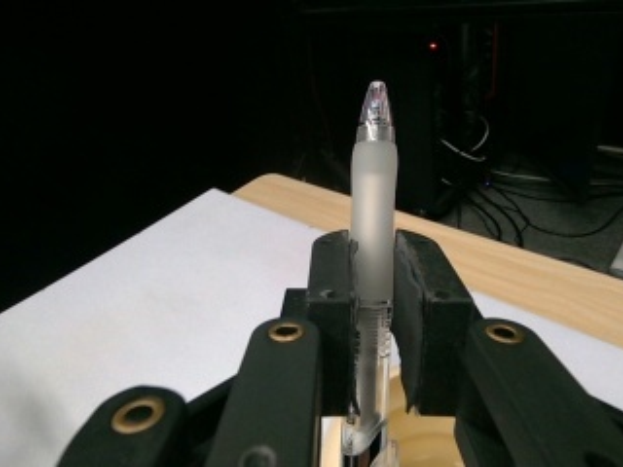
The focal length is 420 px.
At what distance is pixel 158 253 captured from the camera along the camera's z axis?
511 millimetres

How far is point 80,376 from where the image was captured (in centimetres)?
37.8

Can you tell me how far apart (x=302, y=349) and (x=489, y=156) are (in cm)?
166.8

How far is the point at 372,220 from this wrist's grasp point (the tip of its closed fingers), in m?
0.026

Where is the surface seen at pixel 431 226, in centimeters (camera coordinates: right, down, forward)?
(13.6, -0.8, 47.7)

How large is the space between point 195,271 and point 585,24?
3.971ft

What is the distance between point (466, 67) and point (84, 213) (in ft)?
4.054

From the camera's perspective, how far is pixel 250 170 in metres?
1.226

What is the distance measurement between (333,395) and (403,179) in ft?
4.555

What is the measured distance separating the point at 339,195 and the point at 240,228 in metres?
0.142

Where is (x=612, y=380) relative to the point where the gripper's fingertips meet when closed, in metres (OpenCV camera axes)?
(0.187, 0.092, 0.160)

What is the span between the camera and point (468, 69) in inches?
55.69

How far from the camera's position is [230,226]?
0.525 meters

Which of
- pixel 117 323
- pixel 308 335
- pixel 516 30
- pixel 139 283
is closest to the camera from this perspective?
pixel 308 335

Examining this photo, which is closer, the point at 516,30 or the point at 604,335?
the point at 604,335

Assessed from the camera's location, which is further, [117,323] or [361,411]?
[117,323]

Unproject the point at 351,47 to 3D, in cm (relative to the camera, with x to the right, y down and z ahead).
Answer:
(12.0, -55.7, 126.1)

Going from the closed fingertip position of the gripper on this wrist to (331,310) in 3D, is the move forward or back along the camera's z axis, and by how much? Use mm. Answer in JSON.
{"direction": "back", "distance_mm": 40}

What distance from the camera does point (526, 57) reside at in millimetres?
1366

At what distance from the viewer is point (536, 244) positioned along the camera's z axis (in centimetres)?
133.3

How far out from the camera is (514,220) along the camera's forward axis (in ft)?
4.734

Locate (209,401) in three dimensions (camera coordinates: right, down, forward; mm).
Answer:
(-15, 26, 65)

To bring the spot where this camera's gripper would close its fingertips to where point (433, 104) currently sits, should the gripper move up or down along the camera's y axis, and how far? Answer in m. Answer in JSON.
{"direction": "up", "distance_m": 0.391}

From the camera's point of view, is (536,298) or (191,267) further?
(191,267)

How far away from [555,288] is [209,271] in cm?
34.3

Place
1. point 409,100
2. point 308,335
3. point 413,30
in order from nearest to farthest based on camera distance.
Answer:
point 308,335 → point 413,30 → point 409,100

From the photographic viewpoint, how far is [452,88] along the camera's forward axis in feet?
4.747
